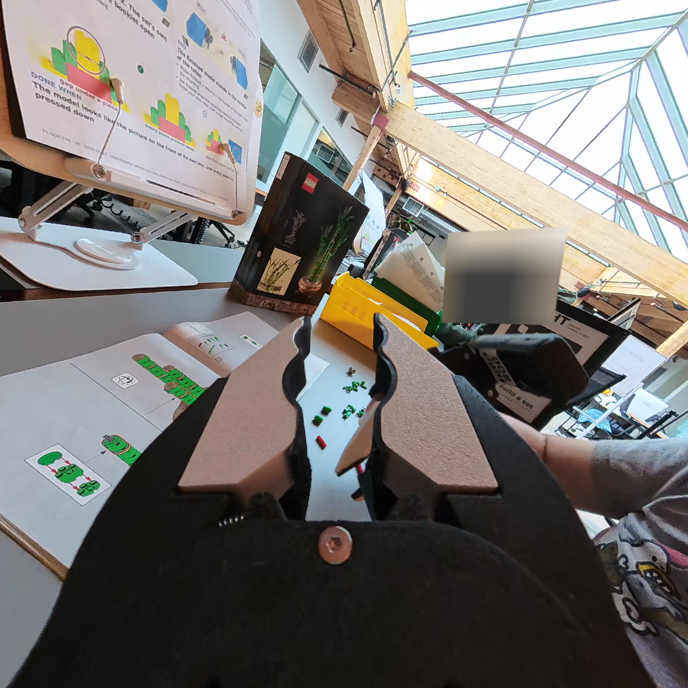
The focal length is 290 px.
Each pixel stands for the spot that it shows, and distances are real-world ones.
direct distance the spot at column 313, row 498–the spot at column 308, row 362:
24.4 cm
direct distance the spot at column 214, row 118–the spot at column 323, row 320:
41.1 cm
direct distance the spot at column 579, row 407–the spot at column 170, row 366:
476.9 cm
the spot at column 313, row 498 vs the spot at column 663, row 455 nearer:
the spot at column 313, row 498
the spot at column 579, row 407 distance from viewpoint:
372.3 cm
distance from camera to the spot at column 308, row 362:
48.2 cm
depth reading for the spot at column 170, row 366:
30.2 cm
